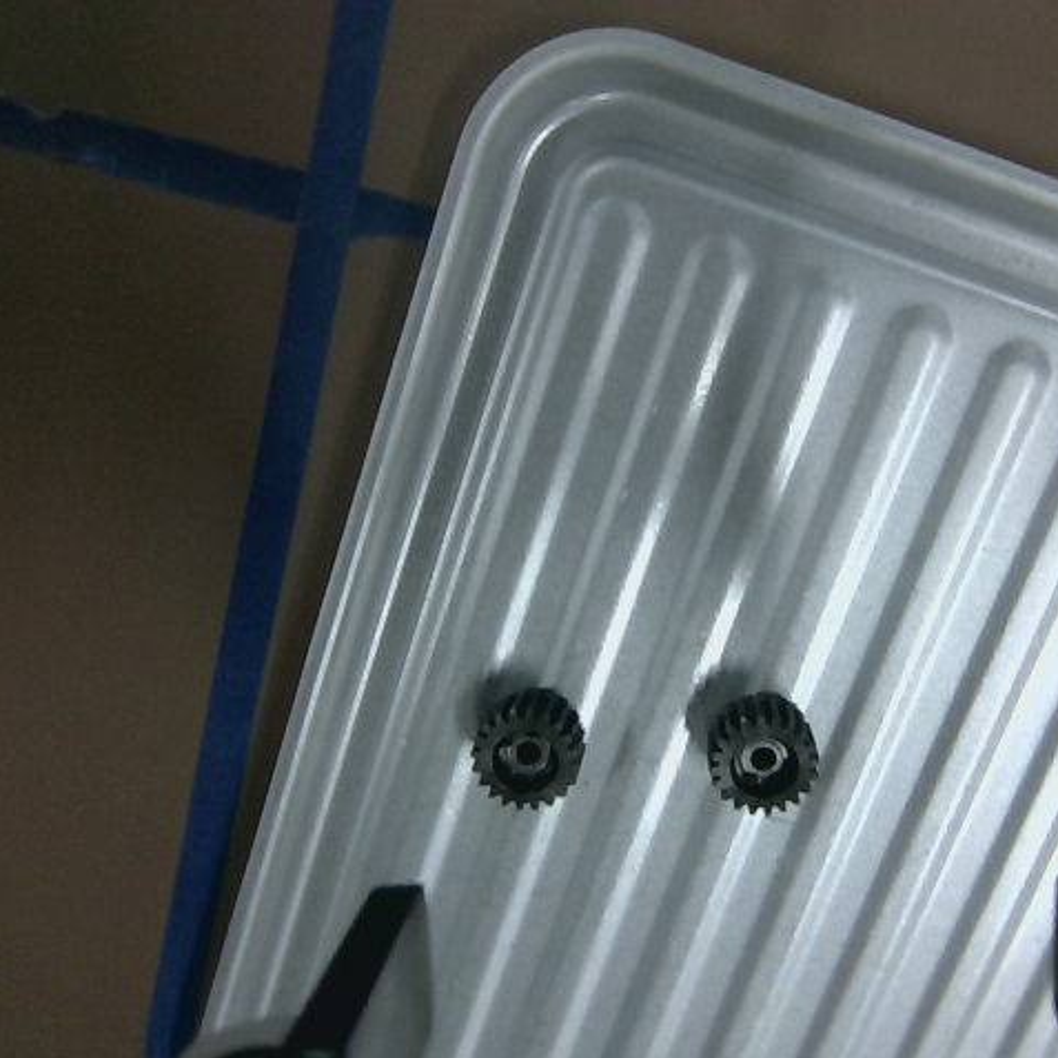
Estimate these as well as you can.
how wide would u say the smaller black gear at (529, 748) is
(in cm) Number only.
2.2
If you measured straight from the ribbed metal tray at (784, 393) to the smaller black gear at (529, 748) with a ruler, what would you get? (in cm) Number only.
8.7
